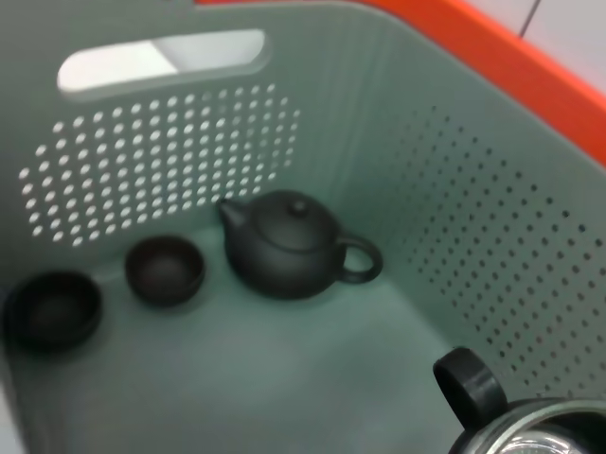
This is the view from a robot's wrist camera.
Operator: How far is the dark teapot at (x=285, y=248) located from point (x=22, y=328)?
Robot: 153 millimetres
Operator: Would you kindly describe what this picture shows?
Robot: A dark teapot and two small dark cups sit inside a grey-green plastic bin with perforated sides and an orange-red rim, with part of a dark-handled, shiny round object at the lower right.
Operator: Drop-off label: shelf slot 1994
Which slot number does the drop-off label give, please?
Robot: Slot 1994.
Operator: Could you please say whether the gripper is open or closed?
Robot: I can't clearly tell from this view.
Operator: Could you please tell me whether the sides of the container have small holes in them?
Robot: Yes, they do.
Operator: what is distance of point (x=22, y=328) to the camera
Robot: 315 millimetres
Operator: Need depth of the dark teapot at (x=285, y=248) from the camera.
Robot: 356 millimetres
